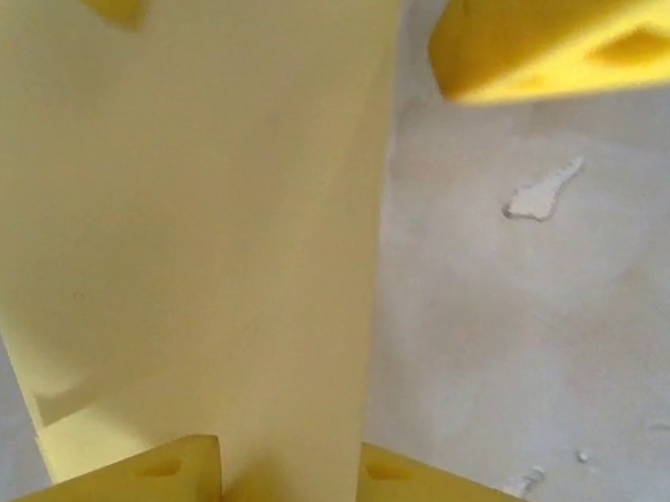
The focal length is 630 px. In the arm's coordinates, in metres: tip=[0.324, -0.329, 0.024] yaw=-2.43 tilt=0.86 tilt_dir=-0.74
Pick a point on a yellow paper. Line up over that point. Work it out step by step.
Yellow paper: pixel (168, 186)
Spot straight below the gripper: (274, 470)
Error right in the picture ≈ -0.022 m
Error up in the picture ≈ 0.052 m
Picture right, in the arm's axes = (cos(yaw), sin(yaw)) = (cos(-2.43), sin(-2.43)) = (-0.757, -0.653)
Picture up, in the arm's axes = (-sin(yaw), cos(yaw)) = (0.653, -0.757)
Move = error right × picture right + error up × picture up = -0.022 × (-0.757, -0.653) + 0.052 × (0.653, -0.757) = (0.051, -0.025) m
New position = tip + move = (0.324, -0.329) + (0.051, -0.025) = (0.375, -0.354) m
Length of the move = √(0.051² + (-0.025)²) = 0.057 m
Lined up before the move (within 0.02 m)? 0.057 ≥ 0.02, so no
